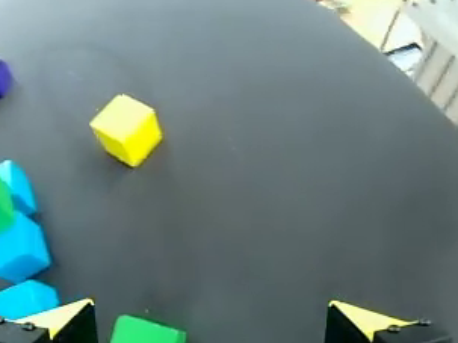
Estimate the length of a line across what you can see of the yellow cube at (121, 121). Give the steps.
True size: about 4.2 cm
Opposite edges: (106, 106), (150, 150)
Size in the image = sqrt((150 - 106)^2 + (150 - 106)^2) = 62 px
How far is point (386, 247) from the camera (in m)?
0.180
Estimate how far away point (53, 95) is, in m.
0.253
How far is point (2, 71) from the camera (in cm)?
25.1
